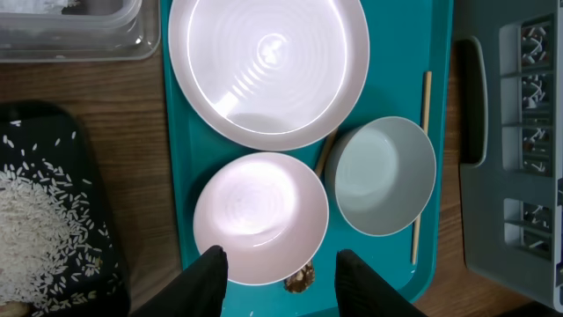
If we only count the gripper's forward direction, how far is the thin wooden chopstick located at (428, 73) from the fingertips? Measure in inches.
Approximately 10.6 in
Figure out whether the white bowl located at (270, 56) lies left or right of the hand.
Left
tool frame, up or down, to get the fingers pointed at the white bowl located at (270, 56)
Up
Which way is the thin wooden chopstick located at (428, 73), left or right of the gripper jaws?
Right
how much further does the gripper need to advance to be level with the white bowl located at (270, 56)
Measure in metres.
Approximately 0.215 m
